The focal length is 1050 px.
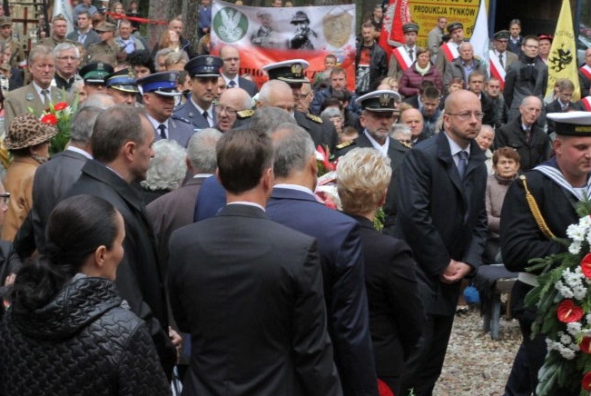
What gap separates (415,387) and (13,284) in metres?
3.62

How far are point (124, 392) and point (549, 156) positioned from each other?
1010 centimetres

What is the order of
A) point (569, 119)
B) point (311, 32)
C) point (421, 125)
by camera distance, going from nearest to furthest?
point (569, 119)
point (421, 125)
point (311, 32)

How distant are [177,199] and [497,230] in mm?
5196

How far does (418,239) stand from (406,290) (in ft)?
5.68

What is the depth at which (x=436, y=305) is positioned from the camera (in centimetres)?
629

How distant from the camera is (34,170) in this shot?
20.2ft

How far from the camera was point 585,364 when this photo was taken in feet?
17.3

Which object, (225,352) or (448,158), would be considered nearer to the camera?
(225,352)

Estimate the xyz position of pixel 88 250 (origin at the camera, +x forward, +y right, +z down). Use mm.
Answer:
(3293, -652, 164)

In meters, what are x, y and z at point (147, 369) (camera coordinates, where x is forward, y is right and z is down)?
(3.06, -0.43, 0.50)

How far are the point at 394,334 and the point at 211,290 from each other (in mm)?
1190

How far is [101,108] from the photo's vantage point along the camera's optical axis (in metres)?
5.19

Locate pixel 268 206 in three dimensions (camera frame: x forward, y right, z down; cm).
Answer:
(417, -11, 3)

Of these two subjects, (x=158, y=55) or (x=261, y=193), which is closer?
(x=261, y=193)

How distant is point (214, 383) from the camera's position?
12.5ft

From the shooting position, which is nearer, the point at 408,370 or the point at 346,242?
the point at 346,242

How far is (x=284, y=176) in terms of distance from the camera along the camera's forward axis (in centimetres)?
420

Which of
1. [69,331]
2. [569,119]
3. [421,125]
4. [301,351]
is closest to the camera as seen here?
[69,331]

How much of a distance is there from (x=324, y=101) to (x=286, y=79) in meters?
3.96

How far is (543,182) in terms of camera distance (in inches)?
218

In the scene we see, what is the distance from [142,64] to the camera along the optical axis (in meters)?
10.1

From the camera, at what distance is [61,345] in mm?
3035
